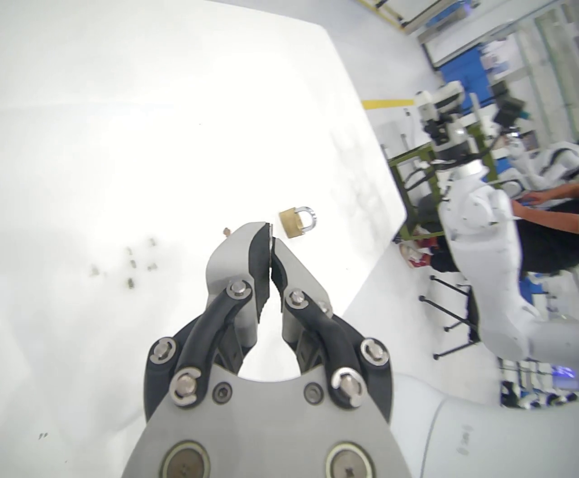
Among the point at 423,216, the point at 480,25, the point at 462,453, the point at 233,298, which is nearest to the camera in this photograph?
the point at 233,298

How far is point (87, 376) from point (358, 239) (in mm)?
477

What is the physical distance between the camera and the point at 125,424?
0.184m

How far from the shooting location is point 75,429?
0.531 ft

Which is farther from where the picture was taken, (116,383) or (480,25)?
(480,25)

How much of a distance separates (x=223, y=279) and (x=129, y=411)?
0.202 meters

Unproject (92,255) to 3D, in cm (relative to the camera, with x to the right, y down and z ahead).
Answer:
(-16.8, 1.4, 19.4)

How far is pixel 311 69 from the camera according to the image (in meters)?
0.472

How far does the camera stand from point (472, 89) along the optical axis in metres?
3.936

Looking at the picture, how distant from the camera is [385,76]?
8.685 ft

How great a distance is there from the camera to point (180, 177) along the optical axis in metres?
0.258

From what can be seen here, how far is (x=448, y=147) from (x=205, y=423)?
51.2 centimetres

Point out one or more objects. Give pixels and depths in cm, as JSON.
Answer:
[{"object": "padlock", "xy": [296, 222], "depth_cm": 32.5}]

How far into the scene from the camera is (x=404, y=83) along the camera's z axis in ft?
10.045

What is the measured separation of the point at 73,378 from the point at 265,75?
490 mm

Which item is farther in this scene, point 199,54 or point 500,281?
point 500,281

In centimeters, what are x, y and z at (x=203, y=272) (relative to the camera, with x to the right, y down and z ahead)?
(-8.3, 3.7, 25.6)

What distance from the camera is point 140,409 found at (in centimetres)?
19.4
